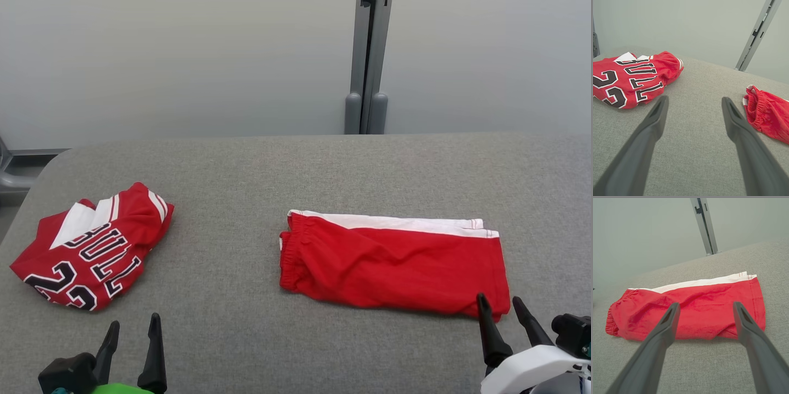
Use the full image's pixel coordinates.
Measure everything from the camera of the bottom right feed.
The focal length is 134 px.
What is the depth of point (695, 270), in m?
0.409
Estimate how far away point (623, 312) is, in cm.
26.0
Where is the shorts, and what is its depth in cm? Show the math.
Location: (701, 293)
Opposite edges: (606, 324), (764, 302)
Apparent span = sqrt((764 - 606)**2 + (324 - 302)**2) = 160 px
True span ~ 31.8 cm
Depth = focal length * true span / apparent span = 134 * 31.8 / 160 = 26.6 cm
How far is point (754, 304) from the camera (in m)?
0.232
